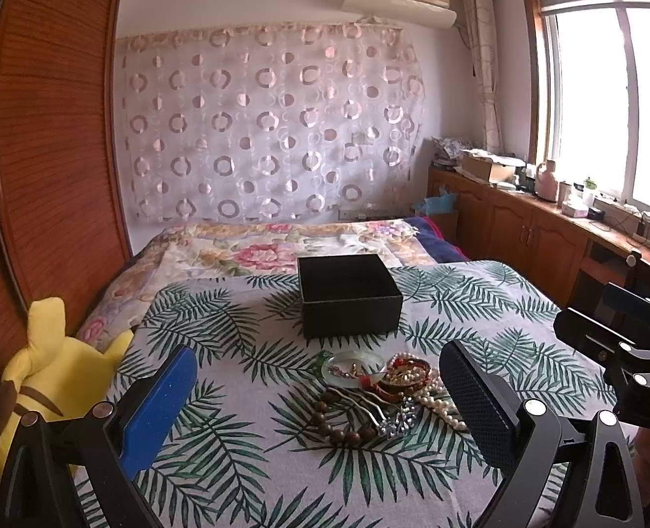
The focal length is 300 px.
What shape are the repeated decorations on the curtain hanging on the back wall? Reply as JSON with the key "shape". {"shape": "circle"}
Pick the farther one: the palm-leaf cloth at (x=221, y=476) or the point at (x=459, y=161). point at (x=459, y=161)
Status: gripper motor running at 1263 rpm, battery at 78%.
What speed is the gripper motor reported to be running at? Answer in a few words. 1263 rpm
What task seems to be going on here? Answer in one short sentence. The jewelry is being sorted or put away into the box.
please estimate depth for the point at (x=300, y=108)
In cm, please. 194
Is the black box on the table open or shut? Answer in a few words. It is open.
